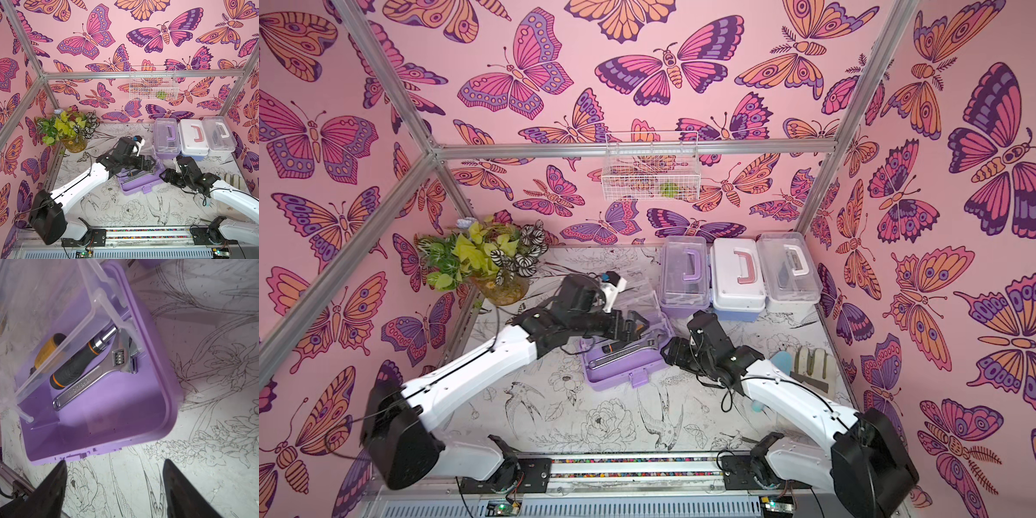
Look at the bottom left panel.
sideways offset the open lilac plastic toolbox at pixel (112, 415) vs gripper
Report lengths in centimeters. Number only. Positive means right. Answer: -0.4
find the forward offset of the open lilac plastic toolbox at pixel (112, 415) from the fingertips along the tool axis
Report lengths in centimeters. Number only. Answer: 12.1
